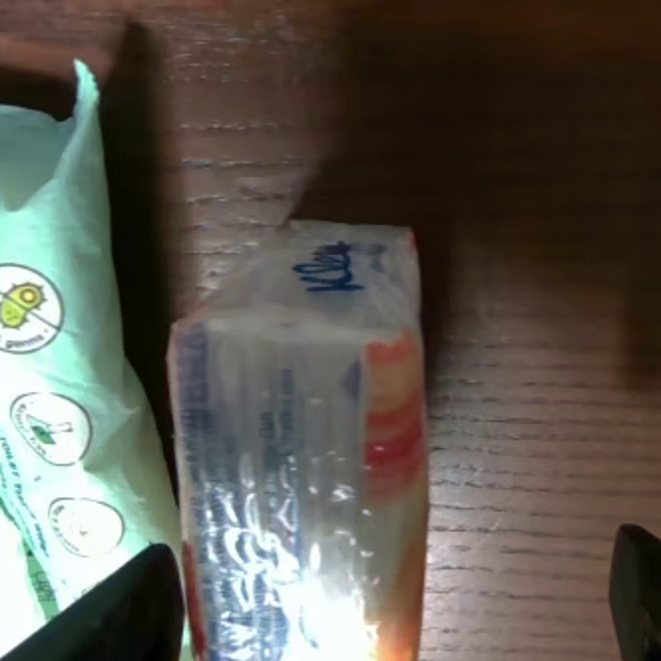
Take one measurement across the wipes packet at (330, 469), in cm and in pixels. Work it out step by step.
Real size ≈ 2.6 cm
Opposite edges: (182, 476), (424, 466)
Size in the image = √((424 − 182)² + (476 − 466)²) = 242 px
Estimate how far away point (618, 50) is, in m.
0.10
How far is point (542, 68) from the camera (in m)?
0.10
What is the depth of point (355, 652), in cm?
7.3
